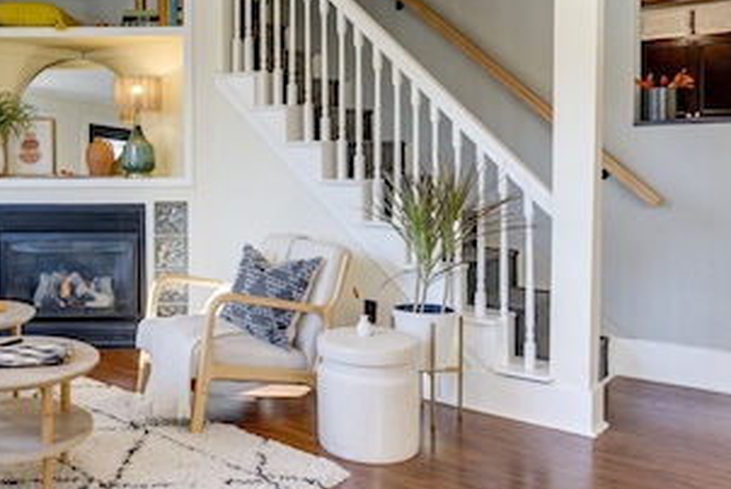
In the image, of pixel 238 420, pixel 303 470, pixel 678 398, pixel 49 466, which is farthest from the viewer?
pixel 678 398

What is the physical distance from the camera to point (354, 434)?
3.04 metres

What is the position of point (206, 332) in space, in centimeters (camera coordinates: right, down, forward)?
(-70, 38, 317)

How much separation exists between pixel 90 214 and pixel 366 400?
235 cm

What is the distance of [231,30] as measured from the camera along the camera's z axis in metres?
4.48

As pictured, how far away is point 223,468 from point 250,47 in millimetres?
2576

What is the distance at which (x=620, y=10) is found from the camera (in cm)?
441

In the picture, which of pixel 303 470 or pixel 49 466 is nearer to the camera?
pixel 49 466

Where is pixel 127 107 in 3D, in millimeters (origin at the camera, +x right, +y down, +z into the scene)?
(-1586, -908, 4648)

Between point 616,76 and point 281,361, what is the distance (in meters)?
2.62

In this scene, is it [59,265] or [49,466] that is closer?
[49,466]

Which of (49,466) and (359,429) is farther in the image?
(359,429)

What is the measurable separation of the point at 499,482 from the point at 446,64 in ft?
10.1

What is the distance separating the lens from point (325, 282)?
11.6 feet

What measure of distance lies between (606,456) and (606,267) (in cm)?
163

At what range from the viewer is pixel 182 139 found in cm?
462

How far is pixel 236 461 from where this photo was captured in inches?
115

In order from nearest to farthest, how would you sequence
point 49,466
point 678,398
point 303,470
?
point 49,466 < point 303,470 < point 678,398

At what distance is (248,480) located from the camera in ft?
9.08

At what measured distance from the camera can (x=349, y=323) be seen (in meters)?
4.27

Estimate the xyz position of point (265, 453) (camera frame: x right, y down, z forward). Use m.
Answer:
(-0.42, 0.84, 3.02)

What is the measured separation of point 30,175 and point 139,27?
3.98ft

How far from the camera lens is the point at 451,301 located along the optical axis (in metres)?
3.74
